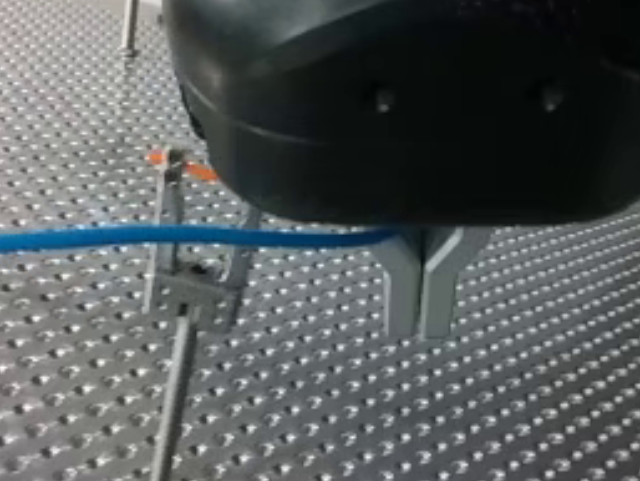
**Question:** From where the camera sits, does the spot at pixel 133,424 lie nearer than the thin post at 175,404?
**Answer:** no

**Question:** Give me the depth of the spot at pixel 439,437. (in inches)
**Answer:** 15.7

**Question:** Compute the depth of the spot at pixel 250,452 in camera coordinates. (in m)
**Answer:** 0.360

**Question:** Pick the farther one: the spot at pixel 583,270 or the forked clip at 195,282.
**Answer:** spot at pixel 583,270

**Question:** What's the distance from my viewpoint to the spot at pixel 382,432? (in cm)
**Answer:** 39.2

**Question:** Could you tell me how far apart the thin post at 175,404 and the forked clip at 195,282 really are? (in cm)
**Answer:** 6.3

